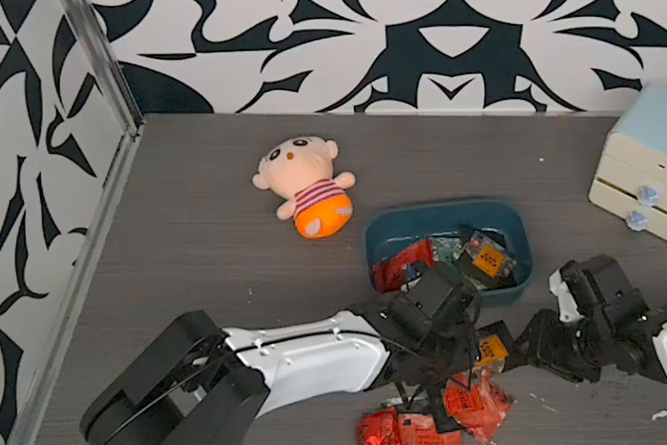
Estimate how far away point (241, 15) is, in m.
1.105
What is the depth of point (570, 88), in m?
1.230
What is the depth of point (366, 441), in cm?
82.8
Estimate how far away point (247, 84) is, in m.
1.208
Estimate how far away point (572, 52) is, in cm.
115.9
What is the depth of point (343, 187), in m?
1.060
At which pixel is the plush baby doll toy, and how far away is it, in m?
(300, 168), 1.047 m
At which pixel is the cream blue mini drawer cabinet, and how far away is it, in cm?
(662, 169), 97.3 cm
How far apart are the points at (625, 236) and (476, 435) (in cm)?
40.0
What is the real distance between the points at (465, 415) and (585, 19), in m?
0.654
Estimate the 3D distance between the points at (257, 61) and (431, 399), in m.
0.645
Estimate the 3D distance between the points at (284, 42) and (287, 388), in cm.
74.9
